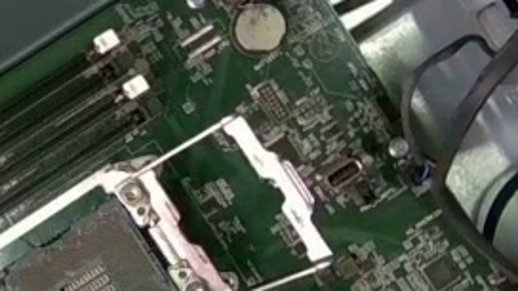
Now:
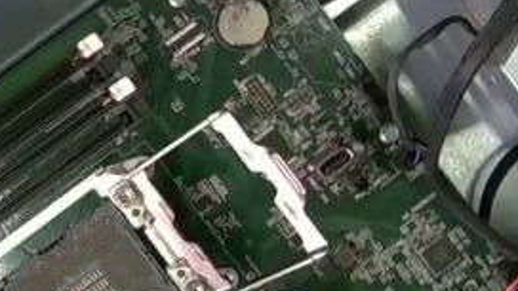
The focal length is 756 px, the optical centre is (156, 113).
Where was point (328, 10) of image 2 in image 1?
[345, 21]
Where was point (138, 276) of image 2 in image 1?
[139, 275]
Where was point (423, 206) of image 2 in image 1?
[428, 222]
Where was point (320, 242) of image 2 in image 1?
[325, 252]
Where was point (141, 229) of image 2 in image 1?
[146, 228]
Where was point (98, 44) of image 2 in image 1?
[114, 41]
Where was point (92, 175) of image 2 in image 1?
[99, 171]
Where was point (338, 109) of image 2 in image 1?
[349, 120]
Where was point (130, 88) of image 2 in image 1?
[143, 86]
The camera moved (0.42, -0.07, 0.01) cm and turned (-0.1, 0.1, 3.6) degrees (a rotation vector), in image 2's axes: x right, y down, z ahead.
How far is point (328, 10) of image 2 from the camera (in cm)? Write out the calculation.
Same point in image 1: (345, 21)
Lens distortion: small
With the camera's turn undone = (345, 21) rotated by (0.1, -0.1, -3.6) degrees = (337, 8)
Shift in x = 337 − 328 = 9 px, too small to triangulate
Depth by eye ≈ 31.8 cm
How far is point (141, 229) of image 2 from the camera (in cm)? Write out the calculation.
Same point in image 1: (146, 228)
Lens distortion: small
With the camera's turn undone = (146, 228) rotated by (0.1, -0.1, -3.6) degrees = (152, 227)
Shift in x = 152 − 141 = 11 px
Pixels from centre = 152 − 156 = -4 px
Depth = (focal length × move right − pixels from centre × move ahead) / shift = (756 × 0.42 − (-4) × 0.01) / 11 = (317.52 − (-0.04)) / 11 = 317.56 / 11 = 28.9 cm
